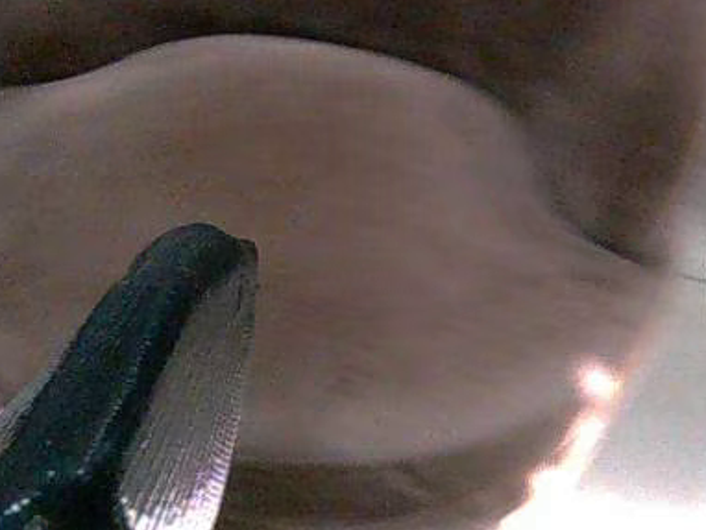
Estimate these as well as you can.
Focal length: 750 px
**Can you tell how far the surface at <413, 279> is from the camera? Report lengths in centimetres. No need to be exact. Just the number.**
58

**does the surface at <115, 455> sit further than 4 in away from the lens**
No

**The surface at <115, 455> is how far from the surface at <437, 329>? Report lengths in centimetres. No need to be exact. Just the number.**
50

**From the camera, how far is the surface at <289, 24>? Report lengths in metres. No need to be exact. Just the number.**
0.84

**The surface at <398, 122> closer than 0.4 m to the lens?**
No

